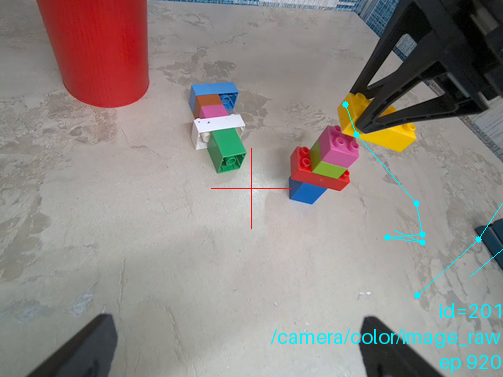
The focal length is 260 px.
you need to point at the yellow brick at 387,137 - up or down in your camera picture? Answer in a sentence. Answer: To face the yellow brick at 387,137 head-on, the arm should shift in its camera frame up.
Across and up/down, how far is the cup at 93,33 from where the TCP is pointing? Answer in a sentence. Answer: For a straight-on approach to the cup at 93,33, shift the end effector 14.7 cm to the left and 9.8 cm up.
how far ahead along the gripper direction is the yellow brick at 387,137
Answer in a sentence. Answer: The axial distance from the jaws to the yellow brick at 387,137 is 16.8 cm.
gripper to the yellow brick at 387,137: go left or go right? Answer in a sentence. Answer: With respect to the fingers, the yellow brick at 387,137 is located on the right.
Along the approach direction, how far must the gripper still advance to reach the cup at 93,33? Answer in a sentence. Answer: In the gripper's forward direction, the gap from the tips to the cup at 93,33 measures 22.9 cm.
